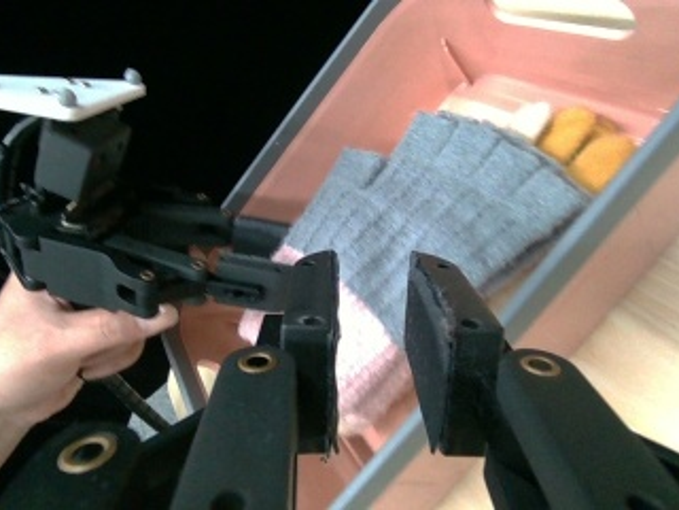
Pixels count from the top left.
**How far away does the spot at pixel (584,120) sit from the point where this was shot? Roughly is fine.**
roughly 9 inches

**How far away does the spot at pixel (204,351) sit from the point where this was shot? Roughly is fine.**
roughly 11 inches

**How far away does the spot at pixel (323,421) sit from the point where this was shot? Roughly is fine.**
roughly 3 inches

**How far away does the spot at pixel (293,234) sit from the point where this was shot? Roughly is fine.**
roughly 10 inches

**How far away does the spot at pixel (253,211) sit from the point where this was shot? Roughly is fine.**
roughly 12 inches

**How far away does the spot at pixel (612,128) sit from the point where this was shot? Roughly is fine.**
roughly 9 inches

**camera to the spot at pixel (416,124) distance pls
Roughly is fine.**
roughly 10 inches

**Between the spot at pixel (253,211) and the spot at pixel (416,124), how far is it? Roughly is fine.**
roughly 5 inches

